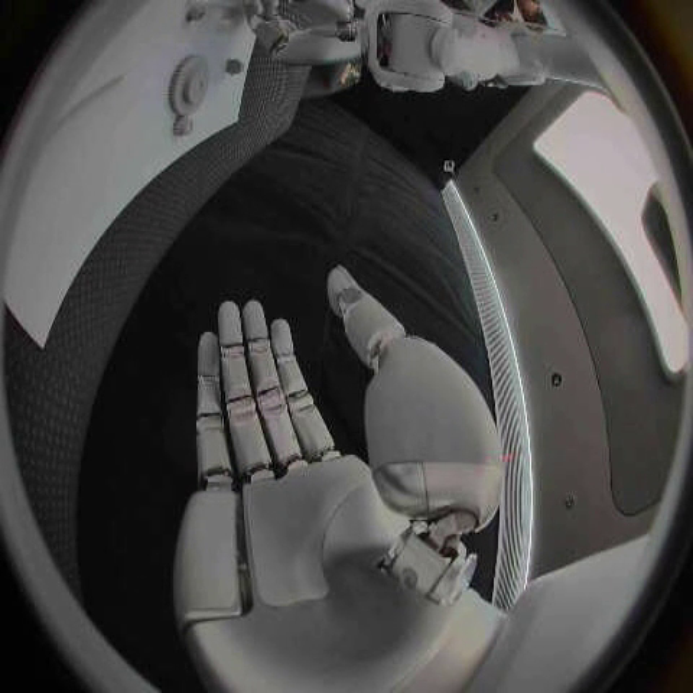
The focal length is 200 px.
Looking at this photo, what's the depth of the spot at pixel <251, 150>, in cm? 36.3 cm
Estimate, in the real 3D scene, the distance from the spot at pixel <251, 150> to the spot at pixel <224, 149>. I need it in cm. 14.5 cm
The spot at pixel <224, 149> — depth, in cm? 25.4 cm
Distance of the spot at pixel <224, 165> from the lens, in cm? 28.4 cm
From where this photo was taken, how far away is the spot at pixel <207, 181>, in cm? 25.3 cm
